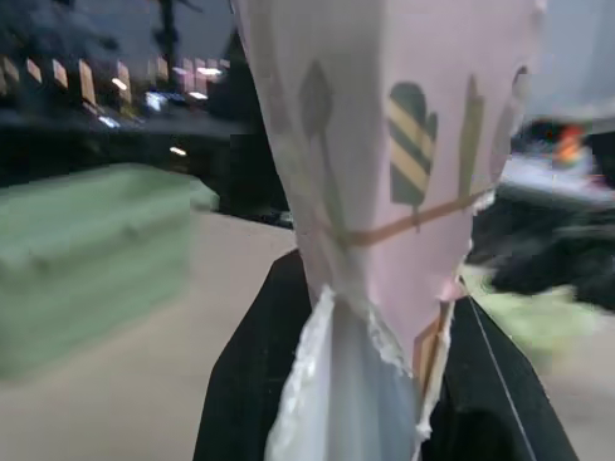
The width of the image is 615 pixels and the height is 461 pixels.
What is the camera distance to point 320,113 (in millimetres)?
69

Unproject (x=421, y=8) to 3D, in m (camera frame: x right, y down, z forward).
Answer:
(0.014, -0.028, 0.061)

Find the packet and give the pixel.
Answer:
(393, 122)

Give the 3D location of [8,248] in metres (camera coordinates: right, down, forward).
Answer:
(-0.246, 0.014, 0.407)

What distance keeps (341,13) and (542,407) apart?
5.6cm

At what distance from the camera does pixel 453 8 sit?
0.208 ft

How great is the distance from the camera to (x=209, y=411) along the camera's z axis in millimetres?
65

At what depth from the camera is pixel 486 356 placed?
0.067m

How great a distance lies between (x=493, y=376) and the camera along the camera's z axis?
2.52 inches

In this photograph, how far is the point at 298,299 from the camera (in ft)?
0.239

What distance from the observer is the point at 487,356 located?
0.067m

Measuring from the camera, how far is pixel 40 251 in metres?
0.435
